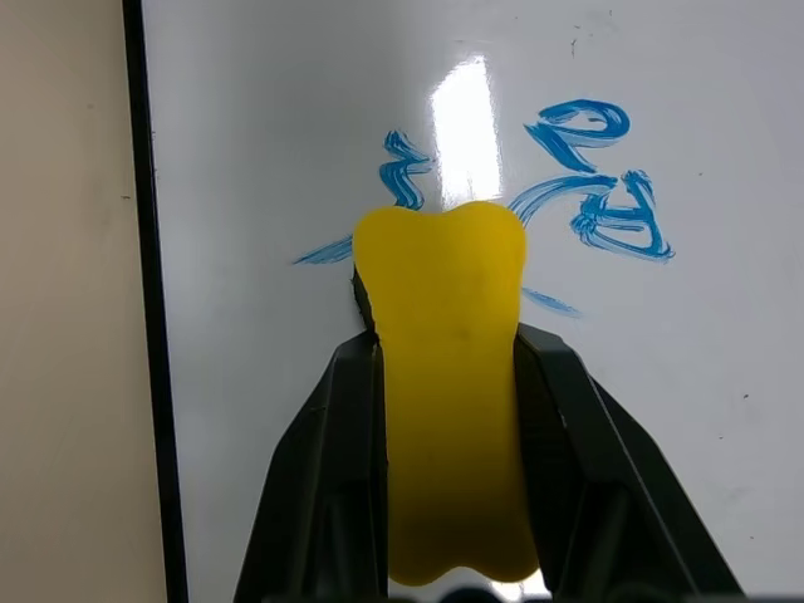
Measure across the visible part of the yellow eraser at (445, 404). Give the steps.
Physical span ≈ 6.0 cm
Endpoints: (438, 214), (451, 568)
Span in pixels = √((451 − 438)² + (568 − 214)²) = 354 px
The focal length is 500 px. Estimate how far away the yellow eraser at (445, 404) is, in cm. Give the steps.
Depth = focal length × physical span / span in pixels = 500 × 6.0 / 354 = 8.5 cm
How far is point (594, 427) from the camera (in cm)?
6.7
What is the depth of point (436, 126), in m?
0.115
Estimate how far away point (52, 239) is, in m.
0.112
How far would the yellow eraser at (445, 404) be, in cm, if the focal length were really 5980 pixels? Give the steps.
Depth = focal length × physical span / span in pixels = 5980 × 6.0 / 354 = 101.4 cm
